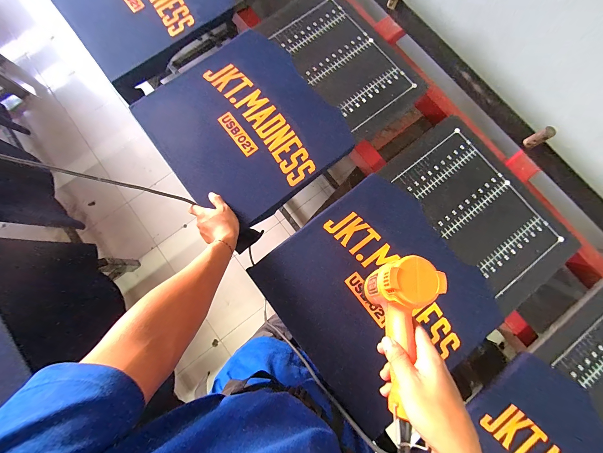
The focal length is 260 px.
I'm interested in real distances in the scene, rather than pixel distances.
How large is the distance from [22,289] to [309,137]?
0.978m

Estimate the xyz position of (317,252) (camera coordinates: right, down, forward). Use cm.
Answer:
(3.4, 5.6, 55.4)

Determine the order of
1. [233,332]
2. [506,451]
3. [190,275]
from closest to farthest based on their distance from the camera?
[190,275], [506,451], [233,332]

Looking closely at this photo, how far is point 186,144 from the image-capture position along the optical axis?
0.579 meters

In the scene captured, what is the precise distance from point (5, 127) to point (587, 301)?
264.7cm

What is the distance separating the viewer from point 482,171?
582mm

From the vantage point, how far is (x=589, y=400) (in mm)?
507

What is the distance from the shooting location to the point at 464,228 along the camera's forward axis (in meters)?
0.563

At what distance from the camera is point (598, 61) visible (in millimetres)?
545

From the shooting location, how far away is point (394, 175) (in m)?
0.575

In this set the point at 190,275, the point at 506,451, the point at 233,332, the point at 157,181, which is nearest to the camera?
the point at 190,275

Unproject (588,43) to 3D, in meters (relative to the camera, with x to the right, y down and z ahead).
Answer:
(0.614, -0.391, 0.549)

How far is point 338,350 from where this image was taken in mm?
503

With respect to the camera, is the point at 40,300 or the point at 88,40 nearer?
the point at 88,40

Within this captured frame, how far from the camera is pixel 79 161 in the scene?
61.02 inches

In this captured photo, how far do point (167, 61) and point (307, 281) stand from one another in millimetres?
665

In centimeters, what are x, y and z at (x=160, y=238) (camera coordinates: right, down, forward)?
(-80.0, 6.6, 145.6)

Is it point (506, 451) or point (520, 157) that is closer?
point (506, 451)

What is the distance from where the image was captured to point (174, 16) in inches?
25.69

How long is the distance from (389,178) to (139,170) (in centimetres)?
153.5

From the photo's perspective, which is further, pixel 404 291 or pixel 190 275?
pixel 190 275

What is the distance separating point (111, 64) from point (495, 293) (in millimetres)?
1035

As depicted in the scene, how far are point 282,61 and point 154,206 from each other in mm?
1247
